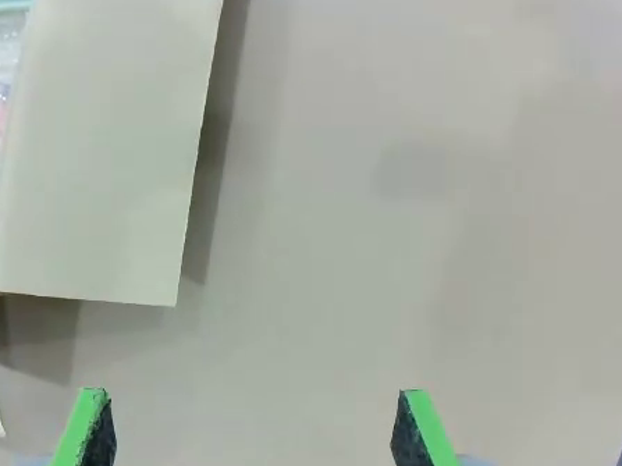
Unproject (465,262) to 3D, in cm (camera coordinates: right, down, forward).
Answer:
(10.6, 1.9, 33.6)

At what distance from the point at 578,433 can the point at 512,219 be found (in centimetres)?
15.8

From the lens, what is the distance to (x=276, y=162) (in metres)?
0.382

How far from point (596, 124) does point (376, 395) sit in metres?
0.248

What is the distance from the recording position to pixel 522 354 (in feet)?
1.055

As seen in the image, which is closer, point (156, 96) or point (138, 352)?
point (156, 96)

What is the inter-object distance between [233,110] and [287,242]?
0.375ft

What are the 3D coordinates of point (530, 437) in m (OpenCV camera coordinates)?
(0.159, 0.140, 0.316)

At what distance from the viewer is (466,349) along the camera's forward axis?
0.334m

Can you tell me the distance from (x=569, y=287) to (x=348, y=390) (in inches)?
6.87

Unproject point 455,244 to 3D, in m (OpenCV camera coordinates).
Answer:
(0.099, 0.007, 0.339)

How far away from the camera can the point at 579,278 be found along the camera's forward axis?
1.019ft

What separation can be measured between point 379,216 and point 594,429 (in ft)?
0.718

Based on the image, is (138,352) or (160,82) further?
(138,352)

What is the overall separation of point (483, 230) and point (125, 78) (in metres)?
0.252

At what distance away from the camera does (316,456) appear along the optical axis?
367 millimetres

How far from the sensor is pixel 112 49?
286 mm

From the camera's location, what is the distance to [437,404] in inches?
13.36

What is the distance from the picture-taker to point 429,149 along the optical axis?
1.133 feet

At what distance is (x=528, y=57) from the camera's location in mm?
323
